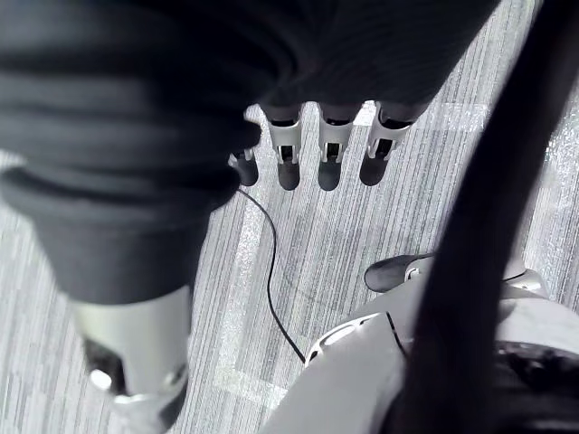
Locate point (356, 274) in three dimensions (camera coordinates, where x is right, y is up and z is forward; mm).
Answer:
(157, -98, 575)

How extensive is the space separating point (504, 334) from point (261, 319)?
56.3 cm

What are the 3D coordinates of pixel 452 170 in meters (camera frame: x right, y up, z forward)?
(0.331, 0.112, 0.532)

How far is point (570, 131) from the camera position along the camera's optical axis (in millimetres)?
472

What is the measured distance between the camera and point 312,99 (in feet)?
0.29

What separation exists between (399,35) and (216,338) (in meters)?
0.71

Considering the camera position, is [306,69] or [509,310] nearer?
[306,69]

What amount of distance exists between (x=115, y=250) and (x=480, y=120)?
0.66 metres

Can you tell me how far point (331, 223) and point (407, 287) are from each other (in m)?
0.44

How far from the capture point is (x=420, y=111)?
0.355 feet

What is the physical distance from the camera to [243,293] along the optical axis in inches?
25.81

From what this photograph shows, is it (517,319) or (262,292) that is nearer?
(517,319)

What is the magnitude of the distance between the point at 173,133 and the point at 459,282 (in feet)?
0.36

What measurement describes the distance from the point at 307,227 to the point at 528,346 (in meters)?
0.52

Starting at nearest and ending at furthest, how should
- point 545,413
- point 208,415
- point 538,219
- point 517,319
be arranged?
point 545,413
point 517,319
point 538,219
point 208,415

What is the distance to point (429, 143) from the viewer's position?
54.8 centimetres

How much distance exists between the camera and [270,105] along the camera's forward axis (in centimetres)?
10.5

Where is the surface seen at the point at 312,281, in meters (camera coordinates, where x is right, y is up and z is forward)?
(0.067, -0.119, 0.605)

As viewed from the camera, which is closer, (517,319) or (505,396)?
(505,396)

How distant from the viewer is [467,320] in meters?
0.10

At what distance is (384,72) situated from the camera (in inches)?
2.97

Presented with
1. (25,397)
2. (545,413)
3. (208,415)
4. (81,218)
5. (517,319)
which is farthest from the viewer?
(25,397)

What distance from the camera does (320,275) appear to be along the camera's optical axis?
600 millimetres
